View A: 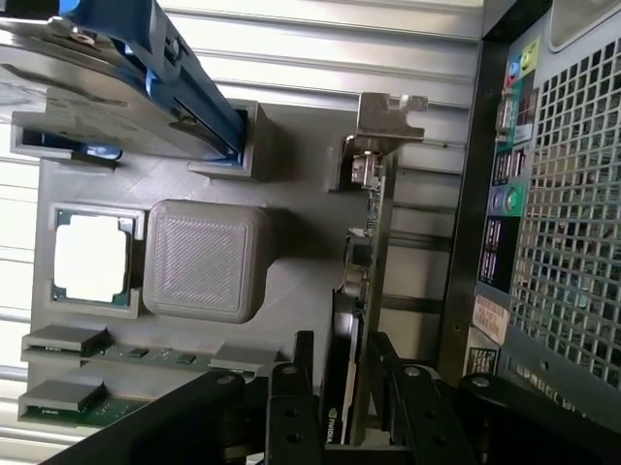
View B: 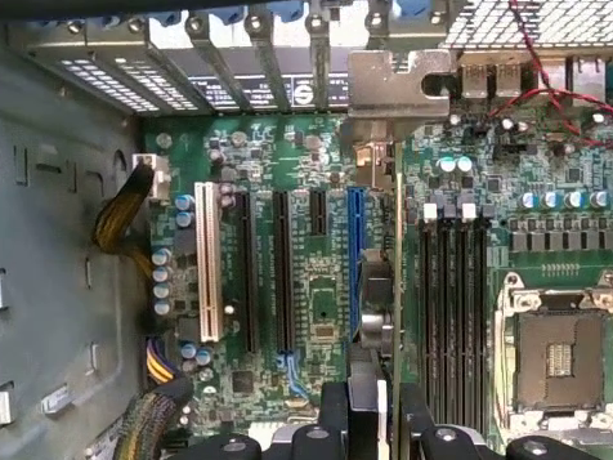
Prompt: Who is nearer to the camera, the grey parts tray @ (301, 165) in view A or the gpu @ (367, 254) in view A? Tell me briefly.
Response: The gpu.

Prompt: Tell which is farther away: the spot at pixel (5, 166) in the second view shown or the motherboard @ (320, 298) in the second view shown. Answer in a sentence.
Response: The farther one is the motherboard @ (320, 298) in the second view shown.

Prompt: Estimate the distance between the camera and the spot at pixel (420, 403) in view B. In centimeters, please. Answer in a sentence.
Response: That's 13.1cm.

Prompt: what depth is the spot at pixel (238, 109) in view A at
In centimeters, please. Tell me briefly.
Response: About 19.1cm.

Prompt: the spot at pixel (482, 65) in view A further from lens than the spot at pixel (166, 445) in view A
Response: Yes.

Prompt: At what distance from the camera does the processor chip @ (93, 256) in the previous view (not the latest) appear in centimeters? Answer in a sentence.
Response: I'd estimate 22.2cm.

